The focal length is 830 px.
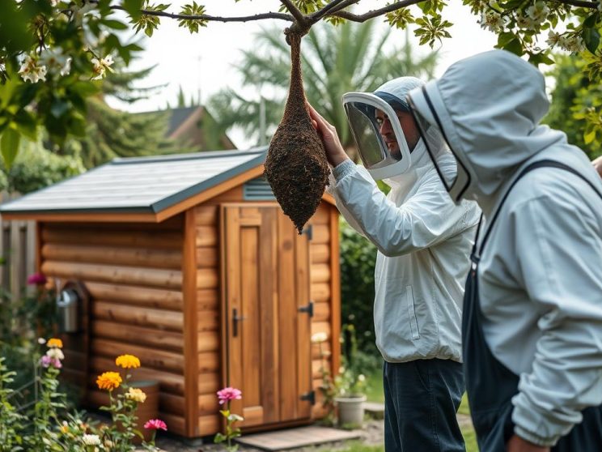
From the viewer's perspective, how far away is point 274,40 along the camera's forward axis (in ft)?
120

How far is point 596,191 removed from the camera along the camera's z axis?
2.07 meters

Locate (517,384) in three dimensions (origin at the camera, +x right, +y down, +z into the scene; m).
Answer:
(0.55, 0.40, 2.11)

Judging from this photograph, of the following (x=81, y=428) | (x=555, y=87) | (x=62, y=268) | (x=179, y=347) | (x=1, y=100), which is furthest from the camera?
(x=555, y=87)

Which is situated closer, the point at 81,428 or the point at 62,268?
the point at 81,428

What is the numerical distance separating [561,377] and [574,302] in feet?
0.58

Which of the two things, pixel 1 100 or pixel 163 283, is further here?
pixel 163 283

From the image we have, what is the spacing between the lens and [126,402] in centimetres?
481

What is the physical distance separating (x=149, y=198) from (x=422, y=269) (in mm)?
4408

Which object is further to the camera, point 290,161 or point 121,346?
point 121,346

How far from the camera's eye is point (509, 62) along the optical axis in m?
2.19

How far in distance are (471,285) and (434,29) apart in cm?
181

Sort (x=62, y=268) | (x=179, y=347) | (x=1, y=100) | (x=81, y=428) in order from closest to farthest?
1. (x=1, y=100)
2. (x=81, y=428)
3. (x=179, y=347)
4. (x=62, y=268)

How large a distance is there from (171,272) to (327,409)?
7.16ft

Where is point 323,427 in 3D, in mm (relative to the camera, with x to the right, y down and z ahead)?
(220, 1996, 8223)

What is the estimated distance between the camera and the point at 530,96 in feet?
7.09

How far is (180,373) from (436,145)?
17.2 feet

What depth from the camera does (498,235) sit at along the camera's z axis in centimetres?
210

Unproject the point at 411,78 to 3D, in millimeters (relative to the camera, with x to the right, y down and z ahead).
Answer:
(467, -622, 3515)

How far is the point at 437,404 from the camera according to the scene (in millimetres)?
3258

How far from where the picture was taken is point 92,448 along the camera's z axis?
4361 millimetres

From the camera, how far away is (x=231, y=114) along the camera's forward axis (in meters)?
39.2

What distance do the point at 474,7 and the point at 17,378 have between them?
5.79 m
